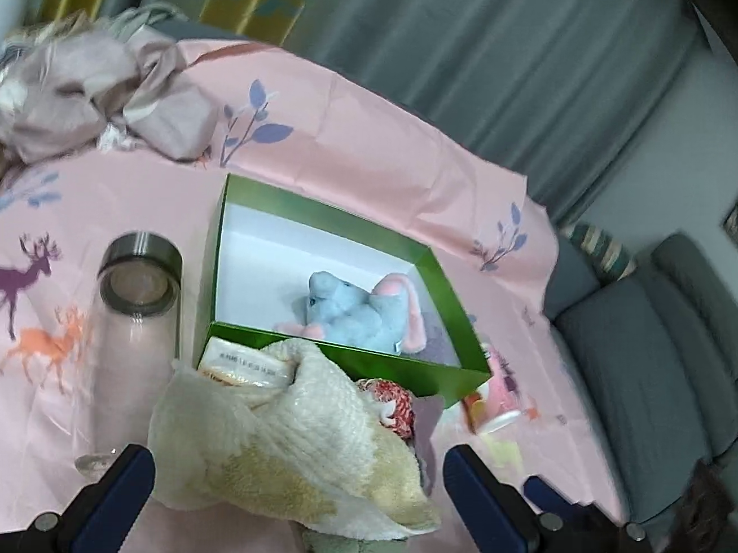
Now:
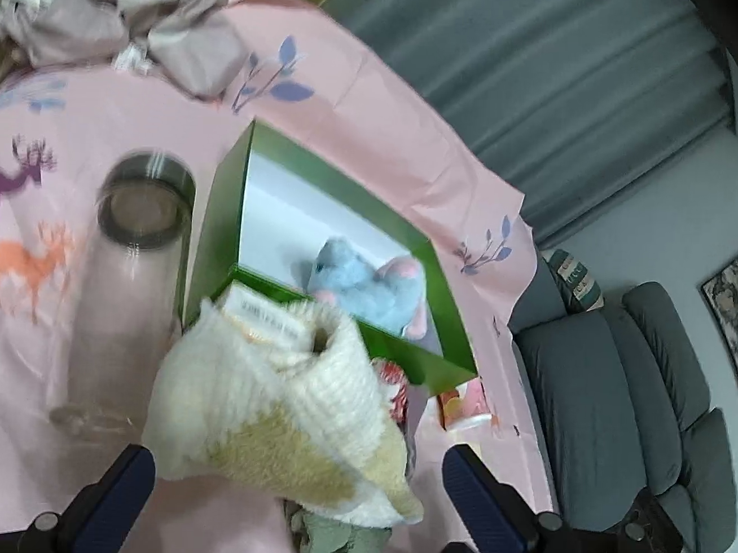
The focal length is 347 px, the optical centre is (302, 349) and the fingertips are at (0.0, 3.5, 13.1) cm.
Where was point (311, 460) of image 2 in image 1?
[289, 483]
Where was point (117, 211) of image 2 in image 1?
[117, 287]
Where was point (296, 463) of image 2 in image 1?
[277, 486]
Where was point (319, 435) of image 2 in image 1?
[293, 459]
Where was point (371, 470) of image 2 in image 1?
[363, 486]
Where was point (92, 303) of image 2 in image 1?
[105, 368]
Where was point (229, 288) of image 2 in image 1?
[209, 342]
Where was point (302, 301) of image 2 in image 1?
[279, 342]
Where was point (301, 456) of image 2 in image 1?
[279, 479]
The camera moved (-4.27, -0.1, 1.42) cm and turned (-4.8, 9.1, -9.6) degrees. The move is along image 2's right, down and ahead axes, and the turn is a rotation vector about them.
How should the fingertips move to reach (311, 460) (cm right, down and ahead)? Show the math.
In image 1: (289, 483)
Lens distortion: small
With the camera's turn undone = (289, 483) rotated by (4.8, -9.1, 9.6) degrees = (215, 445)
Parallax in x = 215 − 311 = -96 px
Pixels from centre = 215 − 302 = -87 px
Depth = (focal length × move right − pixels from centre × move ahead) ÷ parallax = (347 × (-4.27) − (-87) × 1.42) ÷ (-96) = (-1481.69 − (-123.54)) ÷ (-96) = -1358.15 ÷ (-96) = 14.1 cm
Right of the camera ≈ 0.4 cm
Down from the camera ≈ 4.7 cm
From the fingertips = (right, down, depth) − fingertips = (0.4, 4.7, 14.1) − (0.0, 3.5, 13.1) = (0.4, 1.2, 1.0) cm
Between the fingers? maybe
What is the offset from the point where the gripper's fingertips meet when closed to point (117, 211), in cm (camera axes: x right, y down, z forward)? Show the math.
In image 1: (117, 287)
Lens distortion: too large to triangulate
Estimated depth ≈ 18.2 cm
Right of the camera ≈ -11.6 cm
Down from the camera ≈ -8.7 cm
From the fingertips = (right, down, depth) − fingertips = (-11.6, -8.7, 18.2) − (0.0, 3.5, 13.1) = (-11.6, -12.2, 5.1) cm
Between the fingers? no
